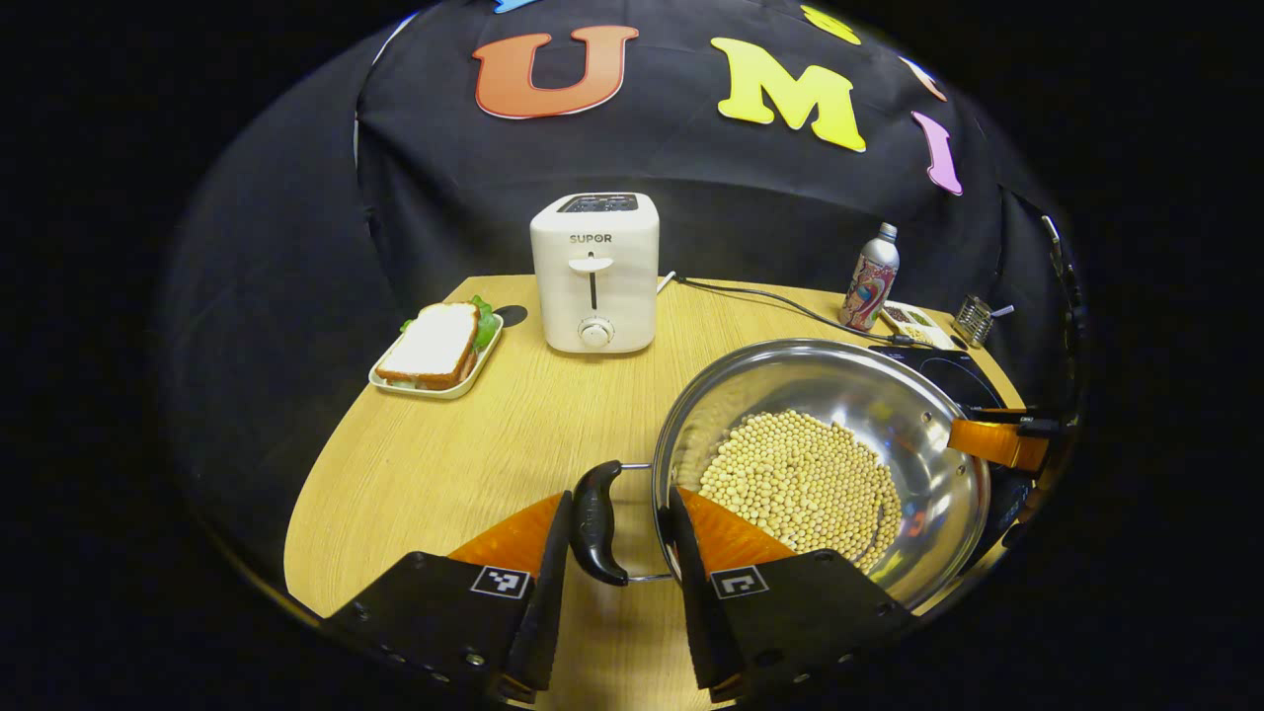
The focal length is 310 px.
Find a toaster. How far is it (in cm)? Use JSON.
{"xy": [594, 230], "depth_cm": 22.9}
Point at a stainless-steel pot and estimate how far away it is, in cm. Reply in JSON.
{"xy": [827, 378], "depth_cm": 22.3}
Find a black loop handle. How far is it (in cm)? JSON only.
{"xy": [594, 510], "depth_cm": 12.5}
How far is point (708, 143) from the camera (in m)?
0.41
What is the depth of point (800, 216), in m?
0.49
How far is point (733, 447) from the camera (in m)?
0.21
